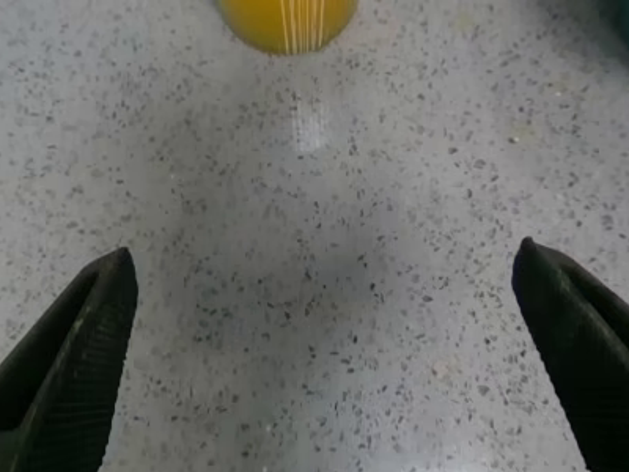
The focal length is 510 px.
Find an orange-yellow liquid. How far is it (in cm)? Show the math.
Pixel: (285, 25)
Edges: (231, 27), (343, 27)
Size in the image = 343 - 231 = 112 px
True size ≈ 5.4 cm
Distance = focal length * true size / size in the image = 510 * 5.4 / 112 = 24.6 cm
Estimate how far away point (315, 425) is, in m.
0.228
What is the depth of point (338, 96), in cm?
24.9
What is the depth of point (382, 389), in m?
0.228
